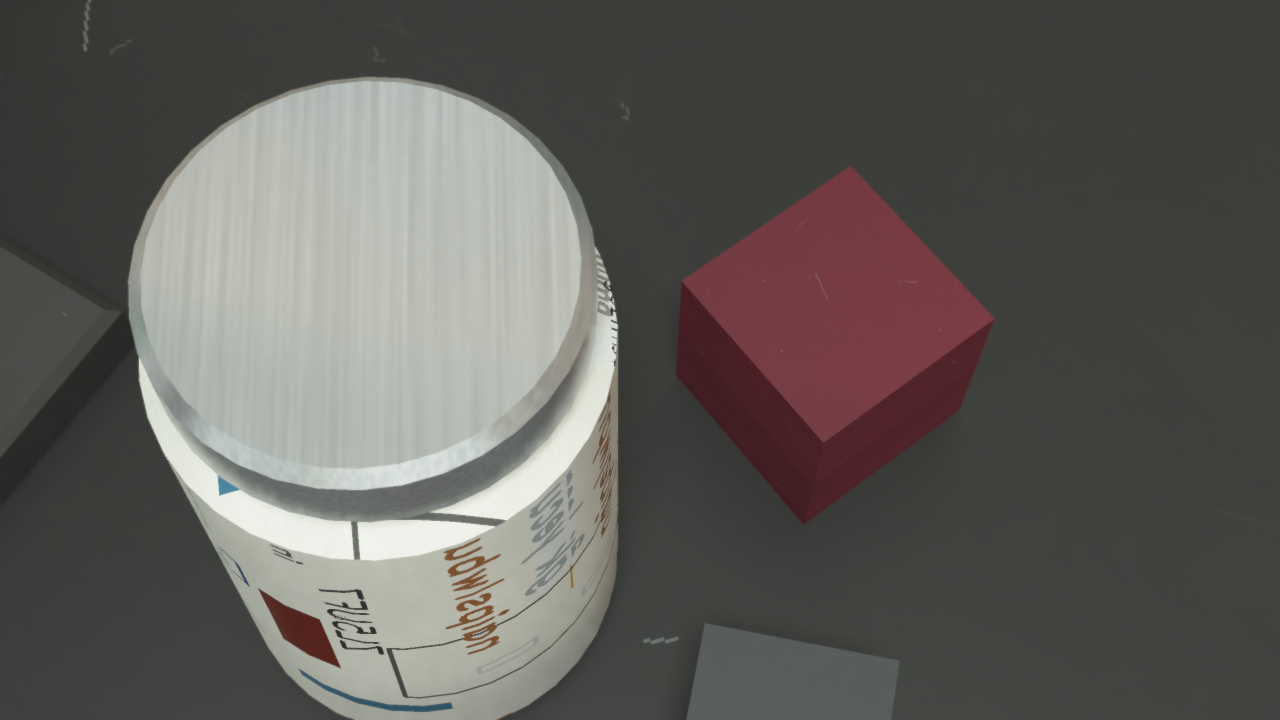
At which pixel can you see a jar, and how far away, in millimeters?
(389,392), 243 millimeters

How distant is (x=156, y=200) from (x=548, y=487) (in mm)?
64

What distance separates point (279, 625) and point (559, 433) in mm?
66

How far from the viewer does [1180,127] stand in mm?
395

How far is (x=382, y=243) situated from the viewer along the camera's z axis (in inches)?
9.93

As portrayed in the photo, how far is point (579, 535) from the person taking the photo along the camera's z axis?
28.8 centimetres

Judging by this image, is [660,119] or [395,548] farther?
[660,119]

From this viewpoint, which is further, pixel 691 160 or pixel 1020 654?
pixel 691 160

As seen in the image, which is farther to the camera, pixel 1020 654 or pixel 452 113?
pixel 1020 654

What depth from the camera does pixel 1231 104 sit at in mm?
397

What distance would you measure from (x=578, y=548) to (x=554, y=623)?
2.2 cm

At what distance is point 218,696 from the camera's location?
34.2 cm

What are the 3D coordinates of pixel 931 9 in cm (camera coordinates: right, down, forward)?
(6.1, -7.3, 40.7)

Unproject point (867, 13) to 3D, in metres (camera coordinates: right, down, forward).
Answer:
(0.047, -0.072, 0.406)

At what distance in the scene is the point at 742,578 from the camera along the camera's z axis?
0.352 meters

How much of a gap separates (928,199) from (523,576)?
144 millimetres

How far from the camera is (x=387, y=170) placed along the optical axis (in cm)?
25.7

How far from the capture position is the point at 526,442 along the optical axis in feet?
0.817
